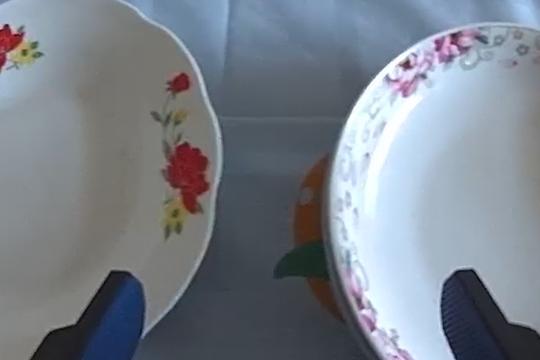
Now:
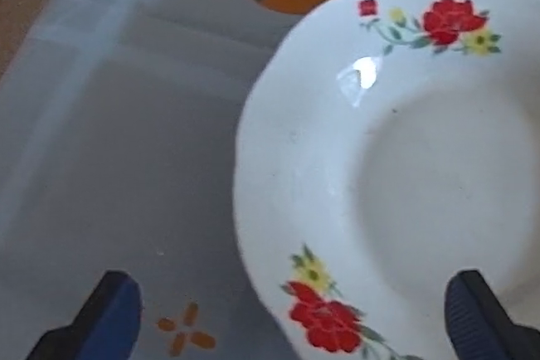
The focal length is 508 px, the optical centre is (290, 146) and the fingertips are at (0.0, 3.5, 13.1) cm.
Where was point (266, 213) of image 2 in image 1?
out of view
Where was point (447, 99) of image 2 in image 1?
[10, 112]
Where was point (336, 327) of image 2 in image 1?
out of view
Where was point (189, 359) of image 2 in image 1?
out of view
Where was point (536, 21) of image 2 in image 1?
[67, 15]
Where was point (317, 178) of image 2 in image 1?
out of view
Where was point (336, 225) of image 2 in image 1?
out of view
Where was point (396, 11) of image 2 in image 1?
out of view
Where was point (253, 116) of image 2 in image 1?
out of view
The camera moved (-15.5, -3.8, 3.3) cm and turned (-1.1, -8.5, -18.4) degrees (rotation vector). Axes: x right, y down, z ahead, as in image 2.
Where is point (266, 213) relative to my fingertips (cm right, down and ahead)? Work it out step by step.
Same point in image 1: out of view, so can't triangulate
Estimated depth ≈ 15.9 cm
Right of the camera = (x - centre x) · depth / focal length = (266 - 290) · 15.9 / 508 = -0.8 cm
Down from the camera = (y - centre y) · depth / focal length = (213 - 146) · 15.9 / 508 = 2.1 cm
From the fingertips = (right, down, depth) - fingertips = (-0.8, 2.1, 15.9) - (0.0, 3.5, 13.1) = (-0.8, -1.4, 2.8) cm
Between the fingers? no
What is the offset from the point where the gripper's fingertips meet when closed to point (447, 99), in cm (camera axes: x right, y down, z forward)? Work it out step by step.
Same point in image 1: (10, 112)
Lens distortion: too large to triangulate
Estimated depth ≈ 20.2 cm
Right of the camera ≈ 6.5 cm
Down from the camera ≈ -2.0 cm
From the fingertips = (right, down, depth) - fingertips = (6.5, -2.0, 20.2) - (0.0, 3.5, 13.1) = (6.5, -5.5, 7.1) cm
Between the fingers? no
